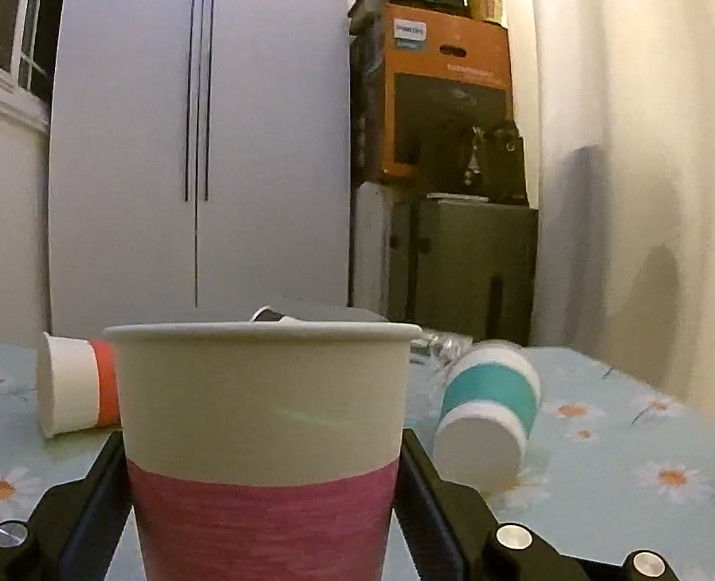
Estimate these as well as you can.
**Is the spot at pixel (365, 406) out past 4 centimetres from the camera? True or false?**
True

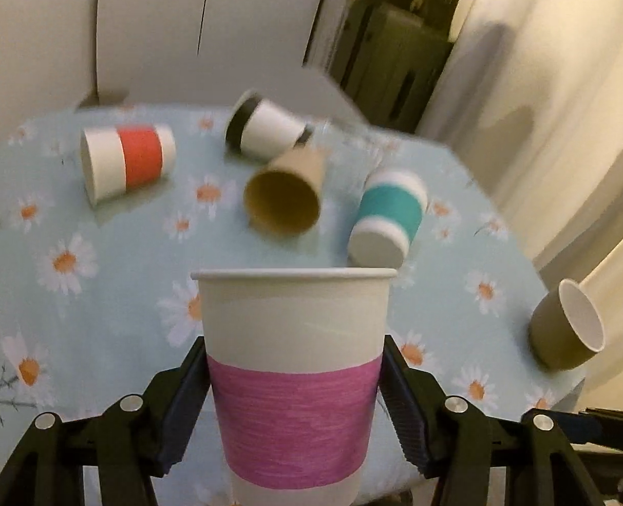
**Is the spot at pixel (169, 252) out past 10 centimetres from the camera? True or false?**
True

